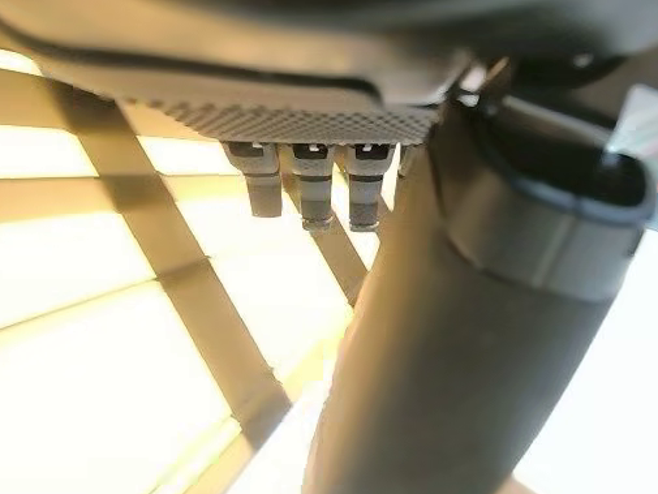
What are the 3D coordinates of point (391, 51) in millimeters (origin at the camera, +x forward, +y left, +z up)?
(49, -8, 24)

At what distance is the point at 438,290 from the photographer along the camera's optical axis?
0.051 metres

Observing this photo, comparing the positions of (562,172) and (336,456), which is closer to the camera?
(562,172)

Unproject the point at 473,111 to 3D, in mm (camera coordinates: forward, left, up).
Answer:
(49, -18, 17)

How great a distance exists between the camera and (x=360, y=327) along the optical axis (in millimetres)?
67

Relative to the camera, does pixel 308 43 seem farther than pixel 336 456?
No

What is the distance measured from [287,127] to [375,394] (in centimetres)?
5.2

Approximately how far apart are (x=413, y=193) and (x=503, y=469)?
0.046m

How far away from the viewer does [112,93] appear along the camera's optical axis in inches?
2.37

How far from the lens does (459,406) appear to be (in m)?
0.056

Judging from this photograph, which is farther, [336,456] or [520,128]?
[336,456]

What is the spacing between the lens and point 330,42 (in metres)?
0.048

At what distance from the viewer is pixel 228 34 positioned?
0.048 meters

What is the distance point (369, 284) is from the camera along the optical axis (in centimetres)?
6.6

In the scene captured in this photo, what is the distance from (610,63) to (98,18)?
59 millimetres

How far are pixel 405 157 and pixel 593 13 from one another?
0.281 ft

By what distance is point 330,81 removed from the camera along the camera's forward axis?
5.8 centimetres

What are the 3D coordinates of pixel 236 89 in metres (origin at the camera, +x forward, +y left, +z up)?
(0.062, 0.014, 0.024)

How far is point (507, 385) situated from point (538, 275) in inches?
0.67

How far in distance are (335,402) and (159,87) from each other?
5.9 cm

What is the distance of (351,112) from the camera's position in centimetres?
7.1
